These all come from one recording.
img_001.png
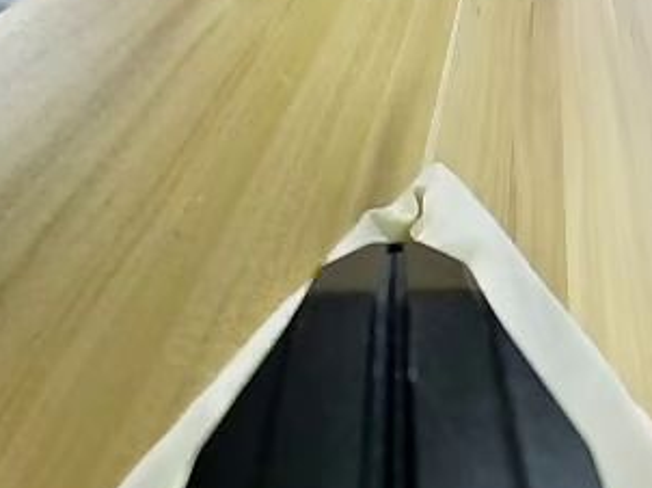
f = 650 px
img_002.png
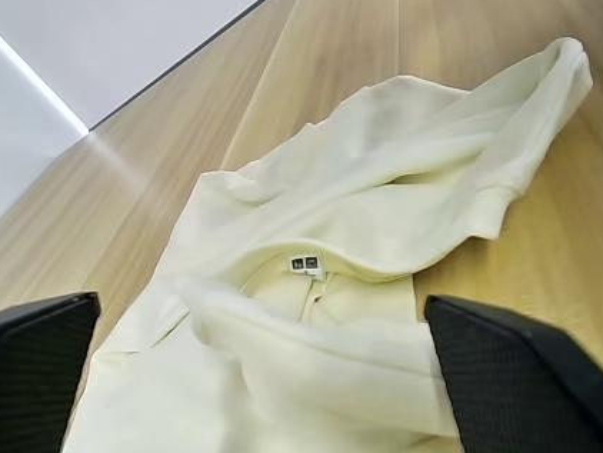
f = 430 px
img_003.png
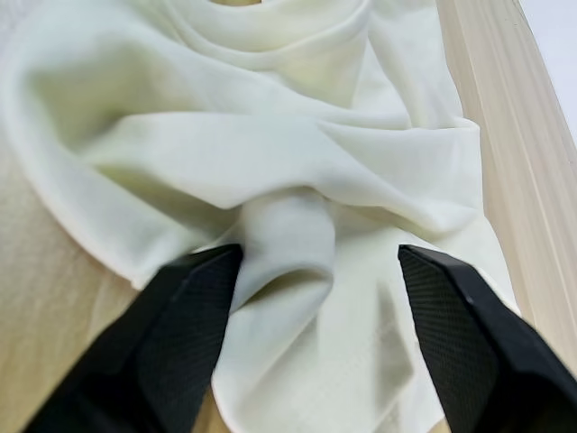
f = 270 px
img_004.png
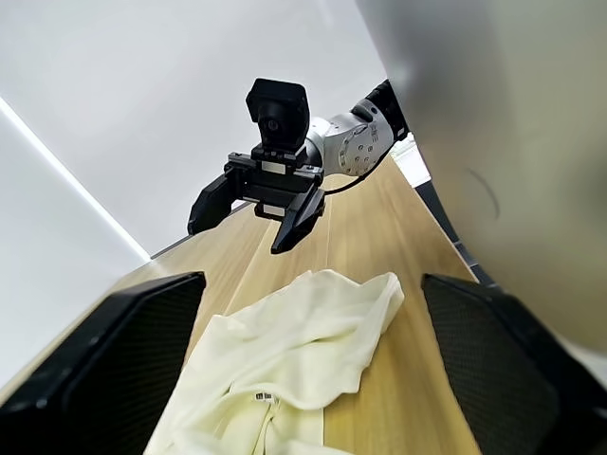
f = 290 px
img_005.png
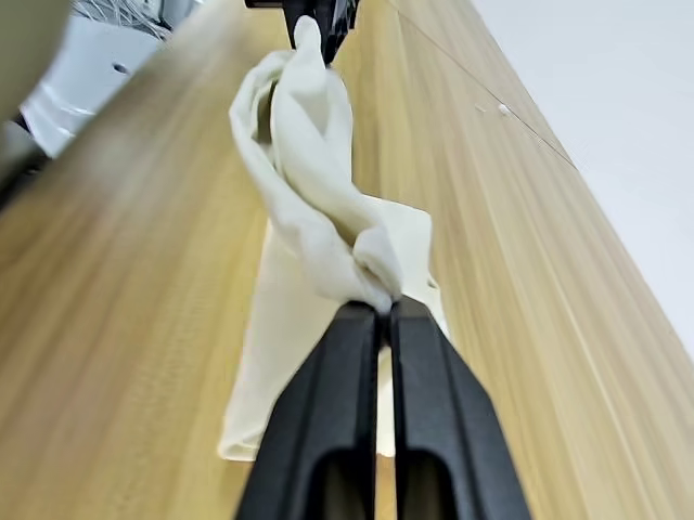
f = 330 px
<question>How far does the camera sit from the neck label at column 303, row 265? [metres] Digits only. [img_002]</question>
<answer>0.202</answer>
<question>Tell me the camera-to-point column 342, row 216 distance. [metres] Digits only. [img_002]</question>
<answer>0.206</answer>
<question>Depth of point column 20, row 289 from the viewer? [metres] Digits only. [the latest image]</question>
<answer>0.158</answer>
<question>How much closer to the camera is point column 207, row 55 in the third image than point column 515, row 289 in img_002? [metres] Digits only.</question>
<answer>0.052</answer>
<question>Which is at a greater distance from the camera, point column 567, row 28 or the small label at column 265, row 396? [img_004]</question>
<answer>small label at column 265, row 396</answer>
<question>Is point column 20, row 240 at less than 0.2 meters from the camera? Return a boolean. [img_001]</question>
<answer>true</answer>
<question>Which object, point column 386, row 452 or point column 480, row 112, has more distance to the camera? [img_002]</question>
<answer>point column 480, row 112</answer>
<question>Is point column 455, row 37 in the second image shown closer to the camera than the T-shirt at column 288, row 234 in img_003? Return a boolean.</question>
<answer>false</answer>
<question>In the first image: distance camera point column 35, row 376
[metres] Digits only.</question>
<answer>0.149</answer>
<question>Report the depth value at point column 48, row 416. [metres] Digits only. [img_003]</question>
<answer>0.045</answer>
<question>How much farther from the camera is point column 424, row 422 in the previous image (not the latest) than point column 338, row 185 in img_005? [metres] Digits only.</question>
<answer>0.063</answer>
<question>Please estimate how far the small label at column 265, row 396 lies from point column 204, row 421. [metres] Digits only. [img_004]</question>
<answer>0.052</answer>
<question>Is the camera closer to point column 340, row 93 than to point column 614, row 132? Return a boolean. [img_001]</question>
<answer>true</answer>
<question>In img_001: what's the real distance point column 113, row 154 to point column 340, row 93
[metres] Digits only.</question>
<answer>0.111</answer>
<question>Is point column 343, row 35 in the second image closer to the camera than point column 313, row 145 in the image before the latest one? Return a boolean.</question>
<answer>false</answer>
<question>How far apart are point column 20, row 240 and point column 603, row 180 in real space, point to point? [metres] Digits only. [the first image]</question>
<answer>0.326</answer>
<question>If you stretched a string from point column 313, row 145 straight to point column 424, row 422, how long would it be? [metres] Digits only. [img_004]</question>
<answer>0.251</answer>
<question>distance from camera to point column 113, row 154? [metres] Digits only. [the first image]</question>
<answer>0.190</answer>
